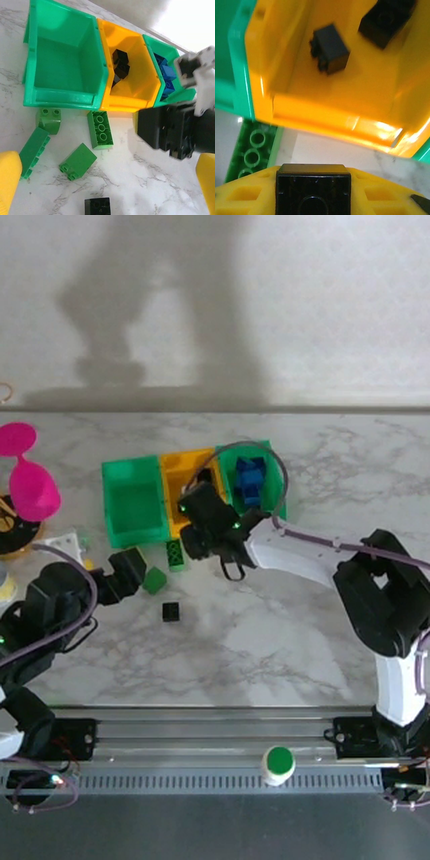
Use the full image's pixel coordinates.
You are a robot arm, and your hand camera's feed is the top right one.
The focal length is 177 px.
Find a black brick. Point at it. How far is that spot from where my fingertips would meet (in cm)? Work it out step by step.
Where the fingertips would meet: at (313, 177), depth ≈ 9.3 cm
Black brick: at (313, 178), depth ≈ 7.3 cm
Ahead = object depth − fingertip depth = 7.3 − 9.3 = -2.0 cm
Right of the fingertips ≈ 0.0 cm
Down from the fingertips ≈ -0.7 cm
Distance = √(ahead² + right² + down²) = √((-2.0)² + 0.0² + (-0.7)²) = 2.1 cm
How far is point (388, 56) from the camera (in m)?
0.171
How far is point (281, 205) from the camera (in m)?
0.071
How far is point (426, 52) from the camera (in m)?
0.126
